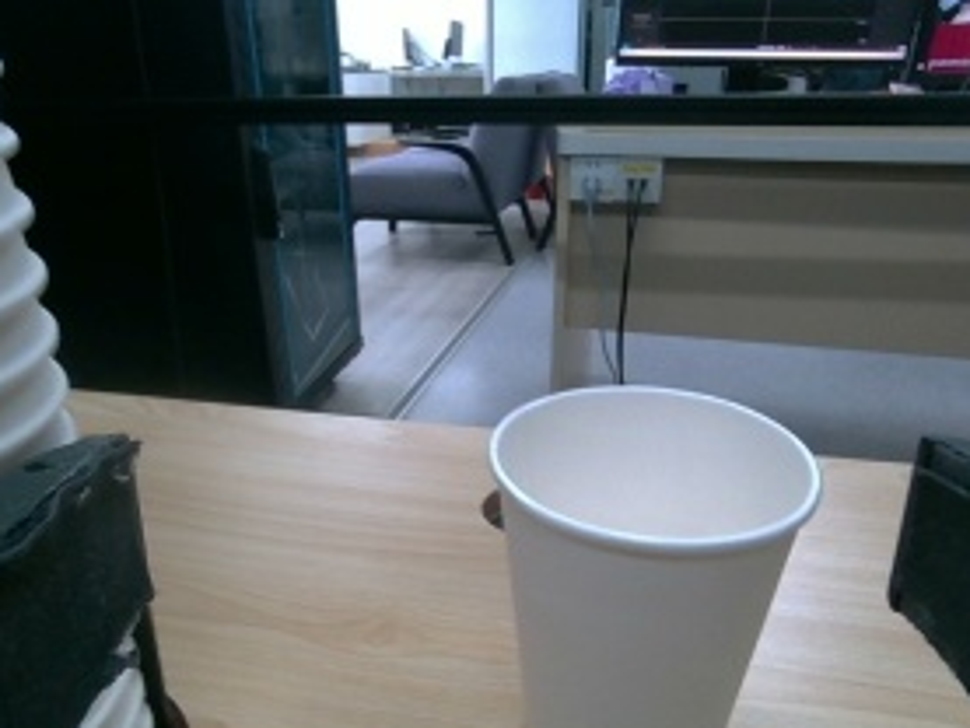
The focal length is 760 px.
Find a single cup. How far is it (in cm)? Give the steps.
Position in the image: (649, 593)
Edge pixels: (506, 538), (756, 640)
Size in the image = √((756 - 506)² + (640 - 538)²) = 270 px
Real size ≈ 7.0 cm
Depth = focal length · real size / size in the image = 760 · 7.0 / 270 = 19.7 cm
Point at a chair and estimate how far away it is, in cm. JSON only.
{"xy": [449, 176], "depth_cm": 319.5}
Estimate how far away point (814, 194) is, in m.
1.394
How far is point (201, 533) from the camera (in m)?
0.373
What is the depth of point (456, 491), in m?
0.404
